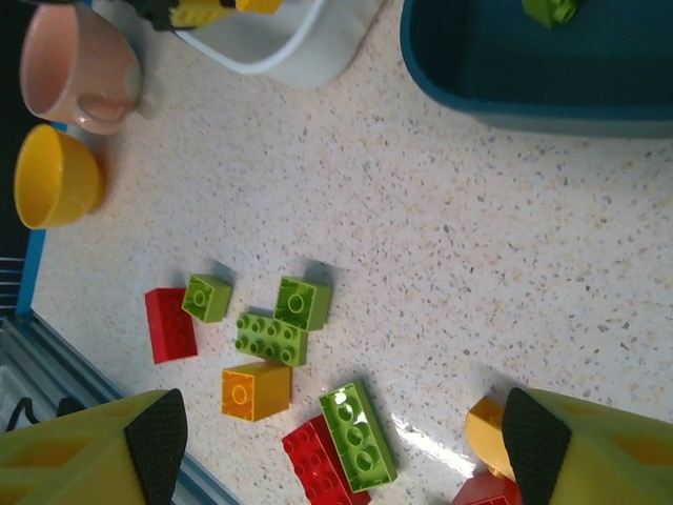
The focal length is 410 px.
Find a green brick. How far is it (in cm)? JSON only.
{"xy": [360, 435], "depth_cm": 26.4}
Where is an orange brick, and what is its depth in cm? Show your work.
Location: (256, 390)
Endpoints: (222, 391), (290, 391)
Size in the image = 290 - 222 = 68 px
True size: about 4.8 cm
Distance = focal length * true size / size in the image = 410 * 4.8 / 68 = 28.9 cm
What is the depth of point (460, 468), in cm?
24.0
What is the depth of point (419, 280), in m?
0.26
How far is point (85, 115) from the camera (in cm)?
37.5
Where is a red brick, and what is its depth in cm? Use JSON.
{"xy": [321, 468], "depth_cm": 26.8}
